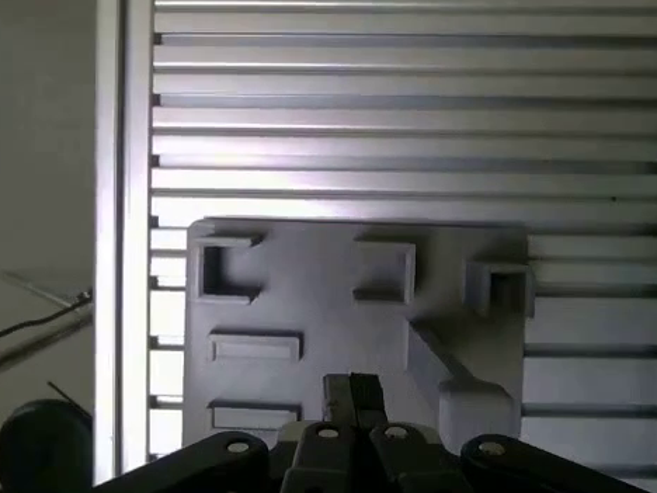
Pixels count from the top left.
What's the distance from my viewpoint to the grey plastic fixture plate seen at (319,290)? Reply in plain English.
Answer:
The estimated depth of the grey plastic fixture plate seen at (319,290) from the camera is 35.3 cm.
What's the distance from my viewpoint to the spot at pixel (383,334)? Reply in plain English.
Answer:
The estimated depth of the spot at pixel (383,334) from the camera is 35.5 cm.
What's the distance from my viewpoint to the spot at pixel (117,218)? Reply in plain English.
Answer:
The estimated depth of the spot at pixel (117,218) from the camera is 35.8 cm.
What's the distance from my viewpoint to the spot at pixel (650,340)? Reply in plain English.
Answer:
The estimated depth of the spot at pixel (650,340) from the camera is 36.5 cm.
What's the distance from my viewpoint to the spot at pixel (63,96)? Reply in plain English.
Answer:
The estimated depth of the spot at pixel (63,96) from the camera is 111.9 cm.
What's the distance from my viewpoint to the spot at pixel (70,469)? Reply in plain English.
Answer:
The estimated depth of the spot at pixel (70,469) from the camera is 115.2 cm.
